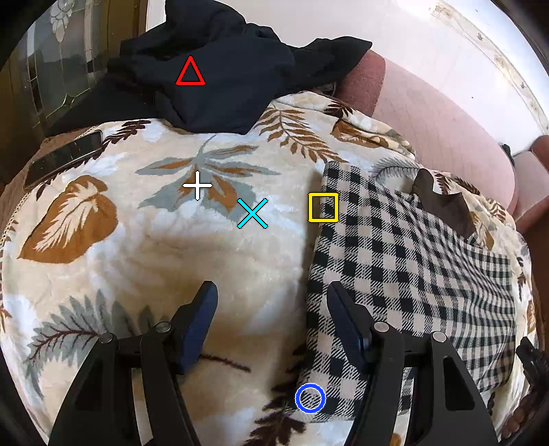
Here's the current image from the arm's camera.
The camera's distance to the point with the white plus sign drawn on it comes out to 21.3 cm.
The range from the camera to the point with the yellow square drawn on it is 20.7 cm.
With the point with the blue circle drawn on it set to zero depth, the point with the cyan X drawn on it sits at 10.2 cm.
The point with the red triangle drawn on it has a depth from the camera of 21.4 cm.
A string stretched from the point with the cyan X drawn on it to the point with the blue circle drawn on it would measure 16.5 cm.
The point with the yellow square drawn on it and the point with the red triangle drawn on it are 25.5 cm apart.
